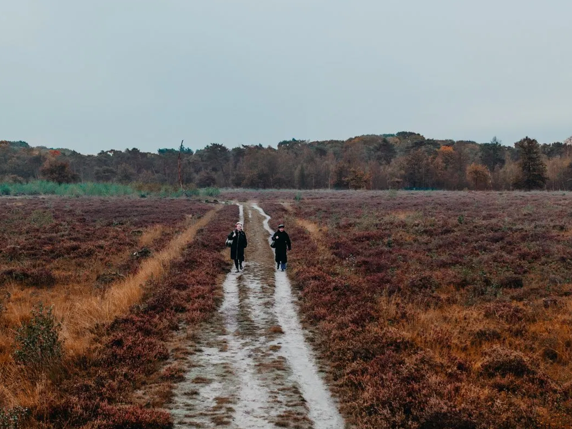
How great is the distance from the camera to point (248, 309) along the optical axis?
42.3 ft

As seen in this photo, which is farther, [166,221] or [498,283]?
[166,221]

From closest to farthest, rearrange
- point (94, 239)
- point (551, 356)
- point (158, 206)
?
point (551, 356)
point (94, 239)
point (158, 206)

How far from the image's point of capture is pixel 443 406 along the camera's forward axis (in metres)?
6.67

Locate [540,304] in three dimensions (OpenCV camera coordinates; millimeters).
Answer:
(7054, 2556, 13295)

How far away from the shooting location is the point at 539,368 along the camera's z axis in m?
8.72

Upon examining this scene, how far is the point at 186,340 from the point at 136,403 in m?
3.23

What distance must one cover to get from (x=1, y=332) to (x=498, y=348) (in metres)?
11.1

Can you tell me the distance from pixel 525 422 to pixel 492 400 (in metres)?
0.73

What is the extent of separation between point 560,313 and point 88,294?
538 inches

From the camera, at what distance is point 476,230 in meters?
26.8

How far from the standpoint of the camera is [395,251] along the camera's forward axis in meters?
21.2

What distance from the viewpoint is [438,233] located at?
86.5ft

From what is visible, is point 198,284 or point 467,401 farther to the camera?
point 198,284

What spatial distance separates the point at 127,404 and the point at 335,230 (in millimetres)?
23230

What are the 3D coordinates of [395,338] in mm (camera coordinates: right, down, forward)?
(2292, 2648, 9827)

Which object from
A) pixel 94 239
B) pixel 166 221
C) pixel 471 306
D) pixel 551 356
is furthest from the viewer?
pixel 166 221

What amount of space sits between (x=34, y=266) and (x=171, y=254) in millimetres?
5613

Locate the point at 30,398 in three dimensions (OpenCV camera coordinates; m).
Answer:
(-3.91, 2.82, 6.64)

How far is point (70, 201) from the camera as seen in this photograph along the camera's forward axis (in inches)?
2239

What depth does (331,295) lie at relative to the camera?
44.7ft

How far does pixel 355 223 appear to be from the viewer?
3163cm

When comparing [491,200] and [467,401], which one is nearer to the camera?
[467,401]
